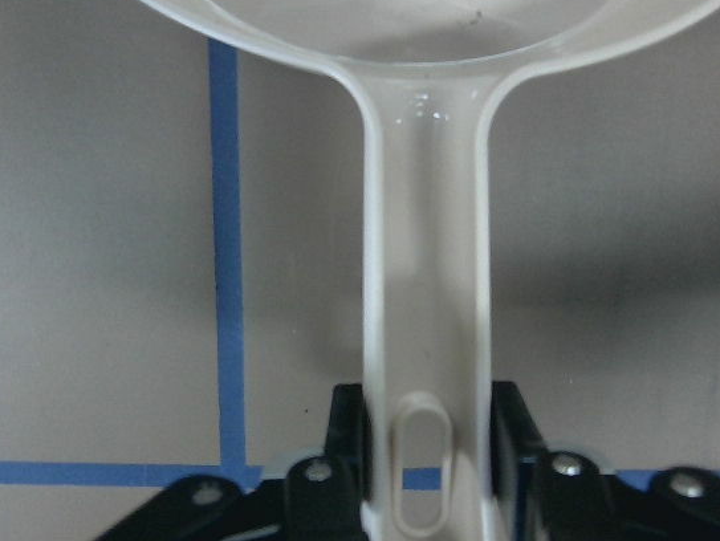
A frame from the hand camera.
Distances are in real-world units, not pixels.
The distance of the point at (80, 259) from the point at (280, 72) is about 0.10m.
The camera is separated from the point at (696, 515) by 0.10m.
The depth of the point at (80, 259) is 0.23m.
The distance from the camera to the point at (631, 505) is 0.11m.
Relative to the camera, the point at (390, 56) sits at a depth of 0.21m.
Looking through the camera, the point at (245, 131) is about 0.22m away.
